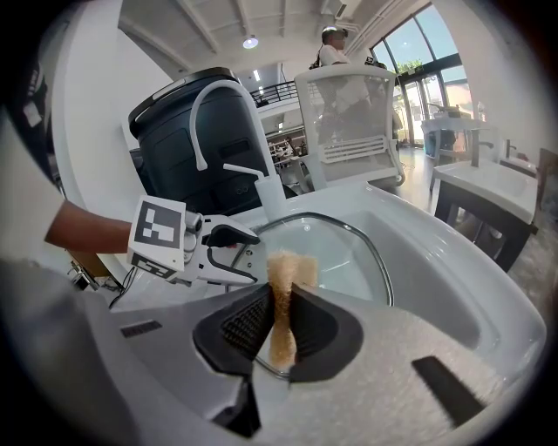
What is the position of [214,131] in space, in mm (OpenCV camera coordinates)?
(-253, -312, 401)

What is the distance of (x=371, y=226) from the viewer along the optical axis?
0.248 metres

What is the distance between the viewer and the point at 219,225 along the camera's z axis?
0.701 ft

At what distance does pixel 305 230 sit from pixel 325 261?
109mm

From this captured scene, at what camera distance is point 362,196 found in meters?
0.302

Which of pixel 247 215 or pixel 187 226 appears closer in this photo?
pixel 187 226

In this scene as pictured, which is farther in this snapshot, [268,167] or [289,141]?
[289,141]

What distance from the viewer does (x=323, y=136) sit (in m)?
0.493

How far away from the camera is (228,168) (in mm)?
247

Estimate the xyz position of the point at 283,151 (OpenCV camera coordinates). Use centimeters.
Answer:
(1.2, -235.4, 441.5)

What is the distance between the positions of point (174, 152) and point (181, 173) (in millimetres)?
86

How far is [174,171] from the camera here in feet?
1.336

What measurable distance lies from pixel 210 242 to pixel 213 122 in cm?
45.2

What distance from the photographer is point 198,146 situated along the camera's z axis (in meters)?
0.291

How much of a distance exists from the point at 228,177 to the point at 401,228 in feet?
1.777

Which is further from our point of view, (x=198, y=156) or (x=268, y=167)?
(x=198, y=156)

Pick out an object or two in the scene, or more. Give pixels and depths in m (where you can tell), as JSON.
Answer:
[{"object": "white curved faucet", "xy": [194, 131], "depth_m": 0.267}, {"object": "dark bin", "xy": [173, 147], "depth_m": 0.373}, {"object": "sponge", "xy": [282, 296]}]

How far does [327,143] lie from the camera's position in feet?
1.678
